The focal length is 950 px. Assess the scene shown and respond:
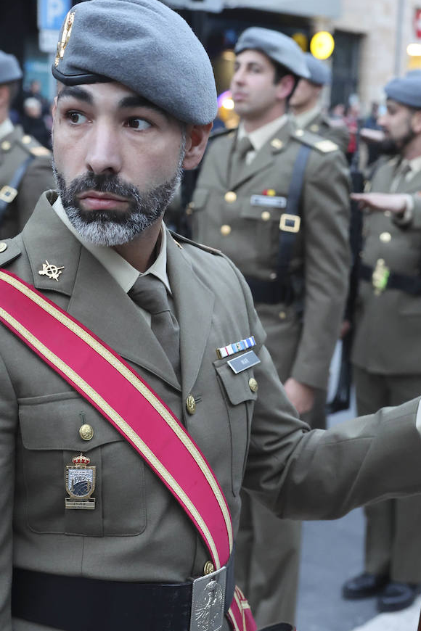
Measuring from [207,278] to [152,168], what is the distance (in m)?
0.36

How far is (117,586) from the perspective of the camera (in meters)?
1.57

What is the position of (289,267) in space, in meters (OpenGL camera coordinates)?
(0.32, 0.19, -3.85)

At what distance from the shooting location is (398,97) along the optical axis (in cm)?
447

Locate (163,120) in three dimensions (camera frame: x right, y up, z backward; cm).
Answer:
(-8, 34, -167)

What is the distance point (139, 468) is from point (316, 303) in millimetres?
2316

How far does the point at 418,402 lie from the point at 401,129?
2.90 m

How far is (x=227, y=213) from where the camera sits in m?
3.95

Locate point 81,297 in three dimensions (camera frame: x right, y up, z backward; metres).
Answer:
(-0.22, 0.03, -1.60)

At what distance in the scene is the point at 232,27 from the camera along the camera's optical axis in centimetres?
2300

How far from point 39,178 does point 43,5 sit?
8.05 meters

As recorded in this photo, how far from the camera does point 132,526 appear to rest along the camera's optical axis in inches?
61.7

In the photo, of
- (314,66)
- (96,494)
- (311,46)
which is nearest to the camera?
(96,494)

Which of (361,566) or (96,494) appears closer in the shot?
(96,494)

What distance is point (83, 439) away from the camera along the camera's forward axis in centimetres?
152

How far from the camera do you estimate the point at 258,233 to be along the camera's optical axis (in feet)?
12.7

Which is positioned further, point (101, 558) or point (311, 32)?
point (311, 32)

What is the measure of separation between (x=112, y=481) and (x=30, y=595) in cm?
23

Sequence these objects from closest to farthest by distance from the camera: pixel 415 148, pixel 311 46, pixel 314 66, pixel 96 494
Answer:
pixel 96 494, pixel 415 148, pixel 314 66, pixel 311 46

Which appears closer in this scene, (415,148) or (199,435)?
(199,435)

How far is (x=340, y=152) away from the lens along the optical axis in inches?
155

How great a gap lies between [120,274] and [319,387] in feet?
7.40

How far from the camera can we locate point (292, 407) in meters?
2.08
